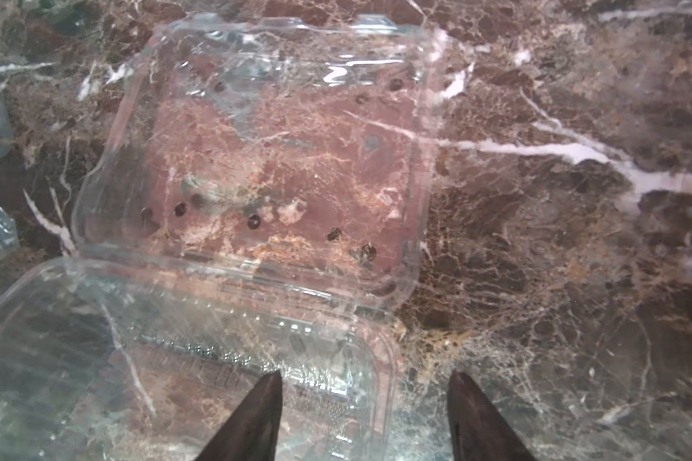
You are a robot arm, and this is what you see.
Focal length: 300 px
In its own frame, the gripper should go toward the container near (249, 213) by 66 mm to the left and 14 mm up.
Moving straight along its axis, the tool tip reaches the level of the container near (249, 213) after 91 mm.
